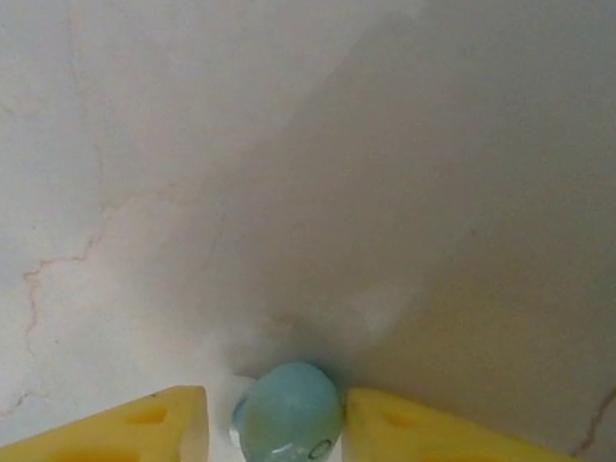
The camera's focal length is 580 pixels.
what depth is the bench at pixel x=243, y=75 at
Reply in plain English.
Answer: Measured from the camera, the bench at pixel x=243, y=75 is 6.9 centimeters away.
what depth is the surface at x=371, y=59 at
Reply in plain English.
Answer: Measured from the camera, the surface at x=371, y=59 is 6.2 centimeters away.
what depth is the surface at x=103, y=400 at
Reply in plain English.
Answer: Measured from the camera, the surface at x=103, y=400 is 13.5 centimeters away.
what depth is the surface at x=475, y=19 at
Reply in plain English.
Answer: Measured from the camera, the surface at x=475, y=19 is 5.5 centimeters away.
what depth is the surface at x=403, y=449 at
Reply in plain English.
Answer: Measured from the camera, the surface at x=403, y=449 is 7.2 centimeters away.
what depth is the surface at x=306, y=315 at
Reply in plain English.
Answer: Measured from the camera, the surface at x=306, y=315 is 8.9 centimeters away.
